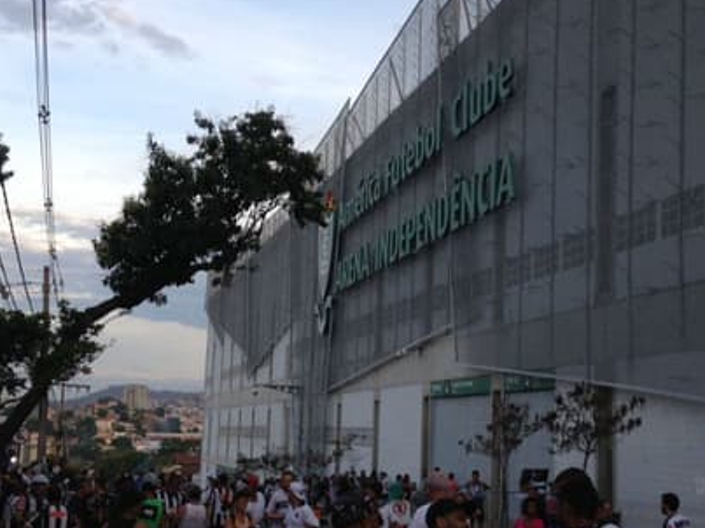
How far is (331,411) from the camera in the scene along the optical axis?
5313cm

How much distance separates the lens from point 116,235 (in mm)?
23138

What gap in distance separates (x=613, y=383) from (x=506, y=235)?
8301 millimetres

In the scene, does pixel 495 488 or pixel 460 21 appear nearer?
pixel 495 488

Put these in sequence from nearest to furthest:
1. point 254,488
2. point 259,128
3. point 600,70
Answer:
point 254,488 → point 259,128 → point 600,70

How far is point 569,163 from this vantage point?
1172 inches

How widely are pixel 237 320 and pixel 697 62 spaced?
191 feet

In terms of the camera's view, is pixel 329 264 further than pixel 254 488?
Yes

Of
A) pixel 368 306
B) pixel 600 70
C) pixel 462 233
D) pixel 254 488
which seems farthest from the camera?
pixel 368 306

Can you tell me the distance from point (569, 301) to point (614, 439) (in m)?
4.13

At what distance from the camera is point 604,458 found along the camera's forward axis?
88.1 ft

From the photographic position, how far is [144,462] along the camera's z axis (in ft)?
94.8

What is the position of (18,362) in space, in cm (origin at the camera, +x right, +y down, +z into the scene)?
(-598, 178, 2015)

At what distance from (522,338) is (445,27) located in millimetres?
14035

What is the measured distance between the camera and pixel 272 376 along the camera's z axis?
220 ft

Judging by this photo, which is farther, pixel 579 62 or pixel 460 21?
pixel 460 21

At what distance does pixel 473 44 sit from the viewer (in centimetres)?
3771

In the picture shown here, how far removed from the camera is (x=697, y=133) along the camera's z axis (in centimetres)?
2377

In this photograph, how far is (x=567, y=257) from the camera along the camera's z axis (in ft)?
96.5

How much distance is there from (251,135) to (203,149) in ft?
3.40

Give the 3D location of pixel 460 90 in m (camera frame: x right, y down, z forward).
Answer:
(3.68, -5.89, 38.14)

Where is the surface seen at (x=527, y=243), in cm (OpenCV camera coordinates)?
(501, -57, 3190)

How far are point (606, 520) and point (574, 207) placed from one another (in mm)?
19016
